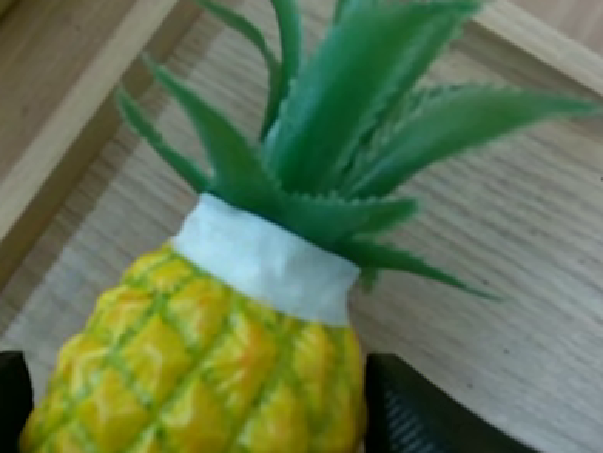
Input: Guess how far the pineapple at (x=192, y=410) is from the lens. Measure in inches. Return JSON.
Output: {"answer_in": 3.2}
Input: If you measured from the camera, would the spot at (x=461, y=165) or the spot at (x=336, y=395) be closer? Return JSON.
Output: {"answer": "spot at (x=336, y=395)"}
Input: Guess how far the spot at (x=142, y=402) is from the lens. Measure in inches. Return JSON.
Output: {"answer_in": 3.2}
Input: distance from camera to the spot at (x=287, y=159) in inches? Return JSON.
Output: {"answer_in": 3.6}
